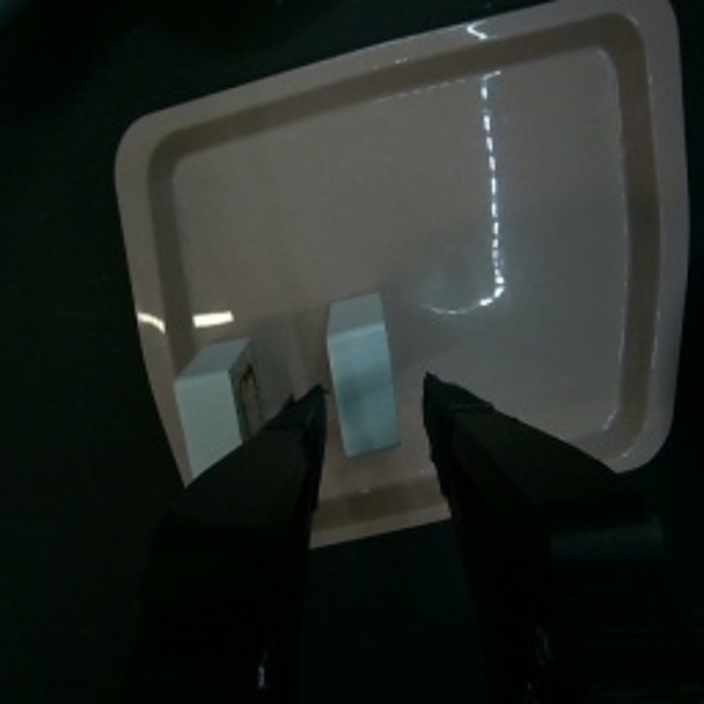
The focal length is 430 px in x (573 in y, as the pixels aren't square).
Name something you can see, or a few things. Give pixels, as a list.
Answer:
- sushi (358, 358)
- pink tray (592, 262)

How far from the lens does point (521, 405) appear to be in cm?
18.2

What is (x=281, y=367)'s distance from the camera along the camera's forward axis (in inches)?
6.94

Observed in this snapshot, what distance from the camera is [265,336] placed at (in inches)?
6.85

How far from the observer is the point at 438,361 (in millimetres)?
178

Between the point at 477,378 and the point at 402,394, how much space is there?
31 millimetres

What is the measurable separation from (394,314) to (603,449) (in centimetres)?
9.9

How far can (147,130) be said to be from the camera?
15.5 centimetres

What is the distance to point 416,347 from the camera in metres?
0.176

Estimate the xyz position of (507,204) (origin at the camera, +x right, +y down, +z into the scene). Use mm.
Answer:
(60, -42, 168)

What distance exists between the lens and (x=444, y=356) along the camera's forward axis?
17.7 centimetres

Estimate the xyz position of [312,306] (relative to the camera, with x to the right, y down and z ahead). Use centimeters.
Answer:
(-1.7, -1.3, 17.2)

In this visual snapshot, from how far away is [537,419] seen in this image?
0.601 ft
